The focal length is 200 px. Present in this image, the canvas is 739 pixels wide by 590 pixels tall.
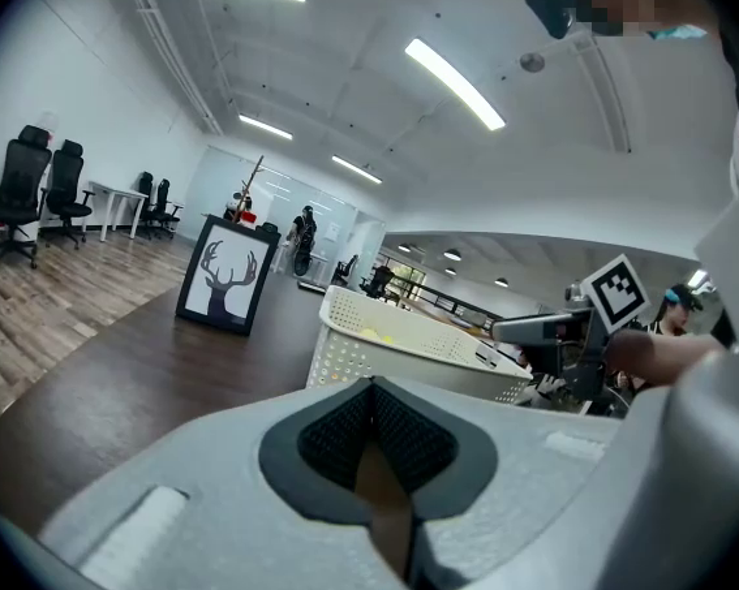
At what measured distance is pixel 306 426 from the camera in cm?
6.4

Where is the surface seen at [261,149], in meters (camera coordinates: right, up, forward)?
(-2.614, 3.449, 3.650)

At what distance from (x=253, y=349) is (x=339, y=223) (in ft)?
15.990

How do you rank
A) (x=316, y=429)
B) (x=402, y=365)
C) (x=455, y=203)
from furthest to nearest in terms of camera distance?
(x=455, y=203) → (x=402, y=365) → (x=316, y=429)

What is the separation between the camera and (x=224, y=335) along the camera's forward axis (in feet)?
1.050

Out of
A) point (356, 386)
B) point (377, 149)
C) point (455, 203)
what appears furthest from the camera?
point (377, 149)

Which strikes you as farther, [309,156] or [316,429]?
[309,156]

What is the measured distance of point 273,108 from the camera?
298.4cm

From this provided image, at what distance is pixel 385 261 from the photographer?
5.336m

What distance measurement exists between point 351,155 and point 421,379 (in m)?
5.439

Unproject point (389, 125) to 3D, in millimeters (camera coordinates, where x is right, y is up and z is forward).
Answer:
(366, 3206, 2972)

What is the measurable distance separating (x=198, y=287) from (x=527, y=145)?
376.8cm

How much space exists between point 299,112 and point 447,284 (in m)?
5.537

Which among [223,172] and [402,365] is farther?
[223,172]

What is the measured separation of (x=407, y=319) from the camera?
0.463m

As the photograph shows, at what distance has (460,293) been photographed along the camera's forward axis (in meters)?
4.913

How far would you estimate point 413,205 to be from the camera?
4.503m

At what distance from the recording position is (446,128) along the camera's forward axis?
2464 mm

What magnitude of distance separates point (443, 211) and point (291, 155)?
3.849m

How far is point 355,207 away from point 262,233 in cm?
490.6

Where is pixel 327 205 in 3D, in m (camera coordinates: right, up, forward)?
(-1.051, 2.240, 4.569)

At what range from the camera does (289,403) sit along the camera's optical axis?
80mm

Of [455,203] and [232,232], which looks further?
[455,203]
